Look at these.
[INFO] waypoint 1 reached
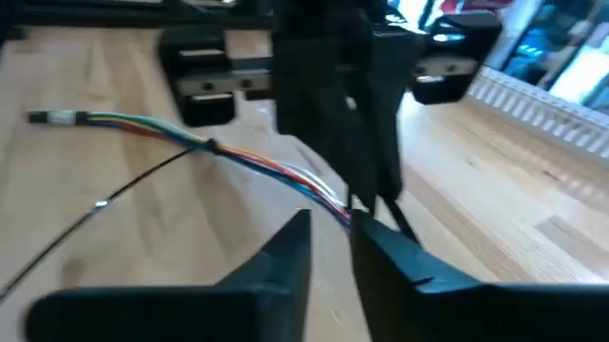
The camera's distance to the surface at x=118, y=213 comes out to 21.3 cm.
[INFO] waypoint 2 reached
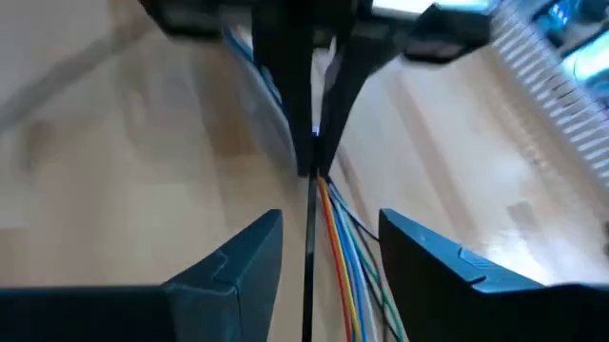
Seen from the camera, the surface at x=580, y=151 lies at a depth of 40.9 cm.
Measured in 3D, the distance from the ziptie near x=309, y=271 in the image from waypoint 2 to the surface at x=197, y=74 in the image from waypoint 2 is 14.5 cm.
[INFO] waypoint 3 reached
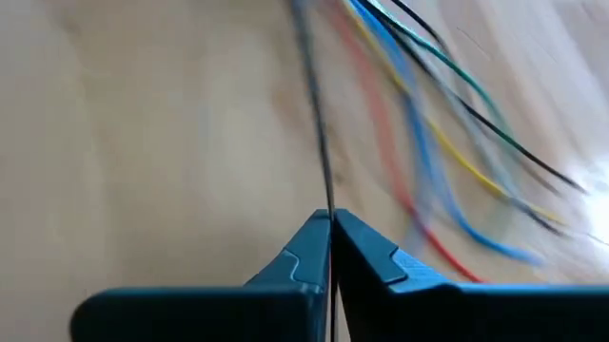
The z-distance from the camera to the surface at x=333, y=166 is 13.1 cm.
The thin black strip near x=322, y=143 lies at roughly 13.2 cm from the camera.
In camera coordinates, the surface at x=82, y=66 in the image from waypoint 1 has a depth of 35.9 cm.
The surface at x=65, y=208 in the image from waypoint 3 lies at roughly 10.4 cm from the camera.
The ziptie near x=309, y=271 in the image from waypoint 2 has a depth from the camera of 17.8 cm.
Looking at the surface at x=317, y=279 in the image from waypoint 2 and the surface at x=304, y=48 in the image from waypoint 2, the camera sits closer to the surface at x=304, y=48 in the image from waypoint 2.
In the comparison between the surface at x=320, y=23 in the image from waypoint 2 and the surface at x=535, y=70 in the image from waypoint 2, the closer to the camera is the surface at x=320, y=23 in the image from waypoint 2.
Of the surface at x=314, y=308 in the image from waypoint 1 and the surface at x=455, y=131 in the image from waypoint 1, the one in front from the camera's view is the surface at x=314, y=308 in the image from waypoint 1.
